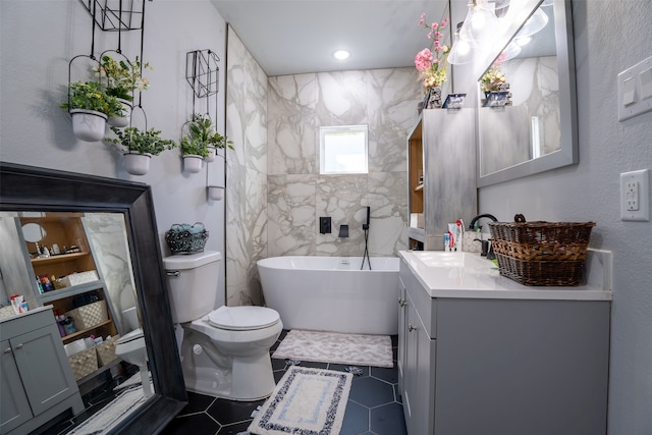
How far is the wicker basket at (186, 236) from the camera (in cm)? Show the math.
Opposite edges: (164, 237), (208, 237)
True span ≈ 28.1 cm
Span in pixels = 208 − 164 = 44 px
Focal length ≈ 290 px
Distance from the camera = focal length × true span / span in pixels = 290 × 28.1 / 44 = 185.2 cm
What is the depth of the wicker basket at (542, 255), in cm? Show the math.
Opposite edges: (489, 225), (595, 225)
True span ≈ 31.1 cm
Span in pixels = 595 − 489 = 106 px
Distance from the camera = focal length × true span / span in pixels = 290 × 31.1 / 106 = 85.1 cm
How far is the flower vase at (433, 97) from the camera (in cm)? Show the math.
Opposite edges: (433, 87), (433, 108)
True span ≈ 15.4 cm
Span in pixels = 108 − 87 = 21 px
Distance from the camera = focal length × true span / span in pixels = 290 × 15.4 / 21 = 212.7 cm
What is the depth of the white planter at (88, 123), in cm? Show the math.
Opposite edges: (70, 117), (107, 117)
True span ≈ 14.9 cm
Span in pixels = 107 − 70 = 37 px
Distance from the camera = focal length × true span / span in pixels = 290 × 14.9 / 37 = 116.8 cm
